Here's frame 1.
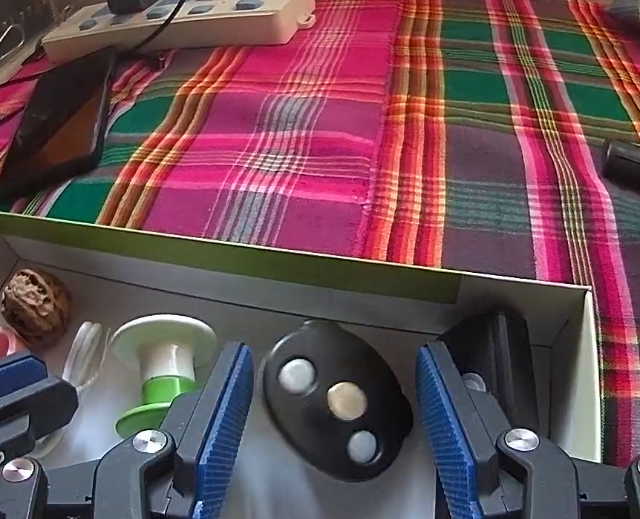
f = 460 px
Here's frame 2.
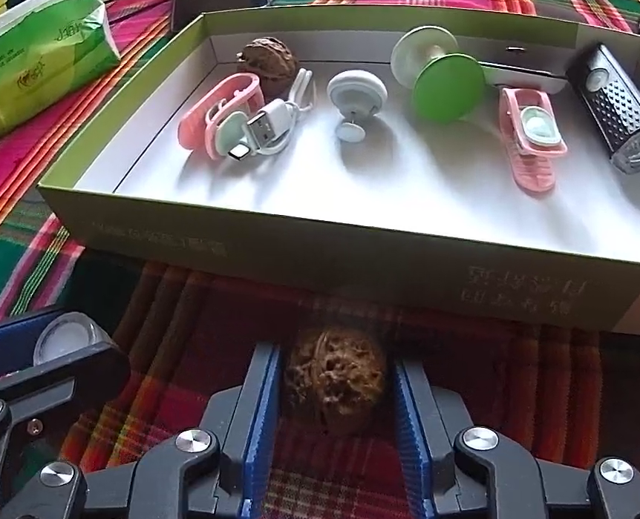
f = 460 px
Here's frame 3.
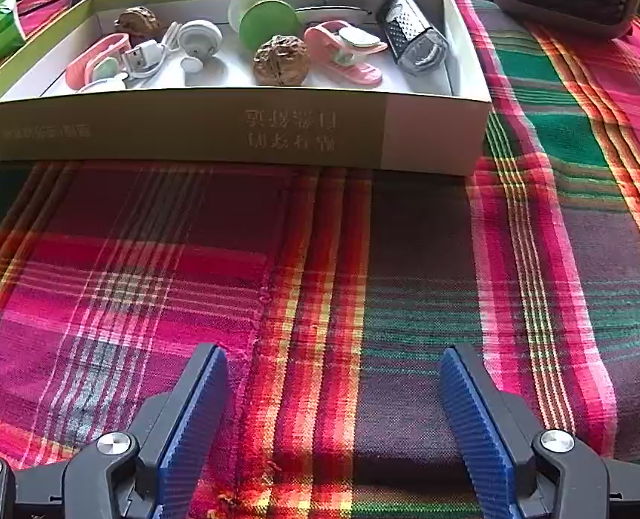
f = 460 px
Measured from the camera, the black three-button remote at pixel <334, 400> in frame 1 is 4.2 in away.
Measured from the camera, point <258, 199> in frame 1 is 7.6 in away.
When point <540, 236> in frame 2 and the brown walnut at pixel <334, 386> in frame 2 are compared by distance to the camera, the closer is the brown walnut at pixel <334, 386> in frame 2.
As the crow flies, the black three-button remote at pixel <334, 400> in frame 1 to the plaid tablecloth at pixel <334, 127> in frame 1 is 6.0 in.
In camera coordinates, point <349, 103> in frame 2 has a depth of 7.2 in.
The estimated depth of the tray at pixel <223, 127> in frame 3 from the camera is 6.5 in.
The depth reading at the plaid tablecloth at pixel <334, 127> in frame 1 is 8.7 in.
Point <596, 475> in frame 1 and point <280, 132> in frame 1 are 7.9 in apart.
